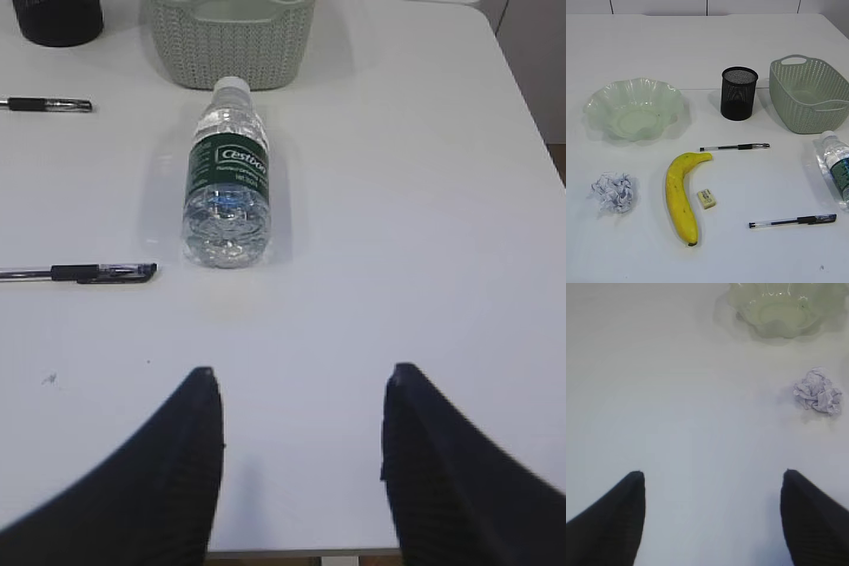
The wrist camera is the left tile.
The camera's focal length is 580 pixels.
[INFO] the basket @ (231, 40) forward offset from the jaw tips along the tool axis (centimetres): 43.1
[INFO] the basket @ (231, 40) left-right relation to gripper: left
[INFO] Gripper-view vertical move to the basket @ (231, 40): up
